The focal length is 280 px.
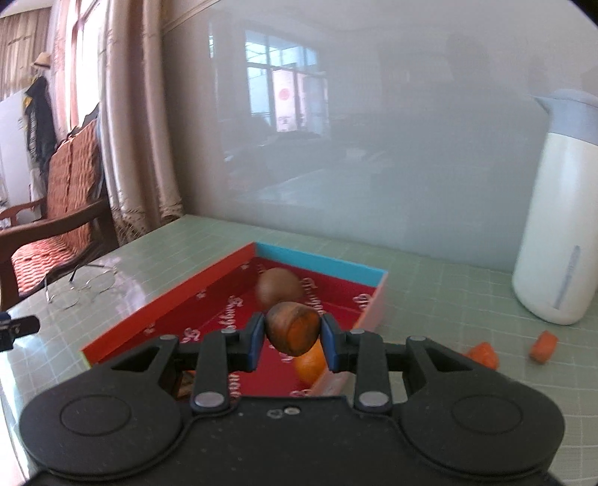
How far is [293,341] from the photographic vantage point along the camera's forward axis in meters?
0.12

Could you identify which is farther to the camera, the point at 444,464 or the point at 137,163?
the point at 137,163

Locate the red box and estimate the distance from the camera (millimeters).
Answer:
(239,288), 324 millimeters

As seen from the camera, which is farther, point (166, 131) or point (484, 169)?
point (166, 131)

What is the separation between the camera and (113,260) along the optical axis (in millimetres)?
440

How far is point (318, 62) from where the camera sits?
376 mm

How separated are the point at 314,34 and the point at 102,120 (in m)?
0.55

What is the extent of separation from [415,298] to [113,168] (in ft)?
2.32

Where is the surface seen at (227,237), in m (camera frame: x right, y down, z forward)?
(-0.122, -0.033, 0.499)

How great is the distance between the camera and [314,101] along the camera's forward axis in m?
0.41

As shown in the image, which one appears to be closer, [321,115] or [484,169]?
[484,169]

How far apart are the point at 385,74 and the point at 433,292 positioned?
1.023 ft

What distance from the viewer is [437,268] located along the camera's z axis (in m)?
0.35

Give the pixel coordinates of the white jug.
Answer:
[561, 239]

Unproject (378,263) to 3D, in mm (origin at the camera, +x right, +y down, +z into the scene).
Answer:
(119, 12, 379)

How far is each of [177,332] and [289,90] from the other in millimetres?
416

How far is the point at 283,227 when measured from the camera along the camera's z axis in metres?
0.55

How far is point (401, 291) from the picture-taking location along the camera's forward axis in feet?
1.04

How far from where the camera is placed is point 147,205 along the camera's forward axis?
0.65 meters

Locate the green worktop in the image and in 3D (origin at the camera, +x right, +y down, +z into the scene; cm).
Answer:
(429, 299), at (15.9, 5.2, 29.7)
